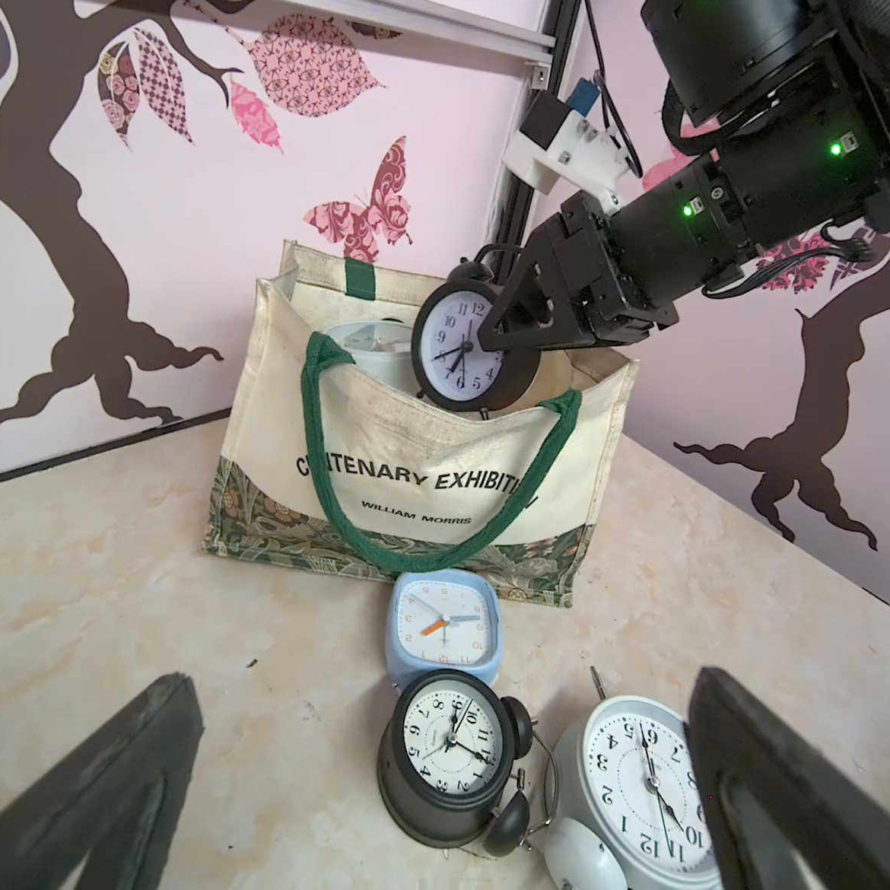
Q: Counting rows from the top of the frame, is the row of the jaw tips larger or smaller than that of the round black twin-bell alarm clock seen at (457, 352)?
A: larger
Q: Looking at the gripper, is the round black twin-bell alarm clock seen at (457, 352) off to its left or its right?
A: right
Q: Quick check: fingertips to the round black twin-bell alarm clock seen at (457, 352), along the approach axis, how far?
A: 28.3 cm
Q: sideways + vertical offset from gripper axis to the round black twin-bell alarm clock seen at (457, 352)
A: 1.7 cm to the right, then 4.0 cm down
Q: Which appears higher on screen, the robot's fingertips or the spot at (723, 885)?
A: the robot's fingertips
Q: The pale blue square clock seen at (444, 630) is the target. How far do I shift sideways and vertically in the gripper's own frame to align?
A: 0.9 cm to the right, then 24.4 cm down
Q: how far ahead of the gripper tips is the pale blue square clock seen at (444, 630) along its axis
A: 23.2 cm
